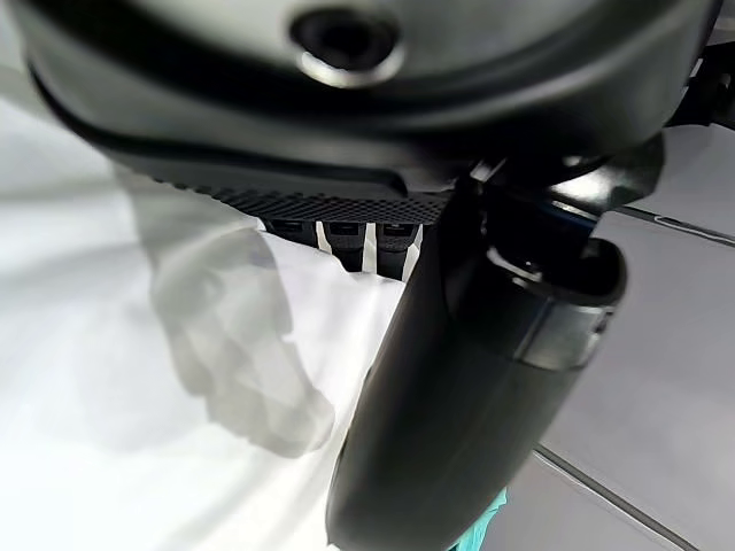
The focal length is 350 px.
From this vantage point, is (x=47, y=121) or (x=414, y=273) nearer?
(x=414, y=273)

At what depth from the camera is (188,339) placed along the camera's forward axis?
12.9cm

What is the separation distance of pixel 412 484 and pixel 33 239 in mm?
121

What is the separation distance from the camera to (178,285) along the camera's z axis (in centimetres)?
12.8

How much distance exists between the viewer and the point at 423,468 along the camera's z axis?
68 millimetres

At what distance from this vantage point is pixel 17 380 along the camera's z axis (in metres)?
0.10

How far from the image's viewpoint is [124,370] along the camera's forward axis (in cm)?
11.5

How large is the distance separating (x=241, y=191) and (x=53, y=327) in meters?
0.08

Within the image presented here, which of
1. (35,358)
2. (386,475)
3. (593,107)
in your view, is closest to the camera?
(593,107)

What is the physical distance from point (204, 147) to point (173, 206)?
8.1cm

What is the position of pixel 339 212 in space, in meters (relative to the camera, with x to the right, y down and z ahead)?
(-0.012, -0.020, 0.094)

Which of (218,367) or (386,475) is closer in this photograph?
(386,475)

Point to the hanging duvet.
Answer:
[103,380]

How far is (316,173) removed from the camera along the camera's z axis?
61 mm

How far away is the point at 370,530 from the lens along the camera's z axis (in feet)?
0.26

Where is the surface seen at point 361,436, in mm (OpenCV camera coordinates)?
(-5, 33, 77)

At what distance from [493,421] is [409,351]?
0.74 inches

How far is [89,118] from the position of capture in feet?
0.18
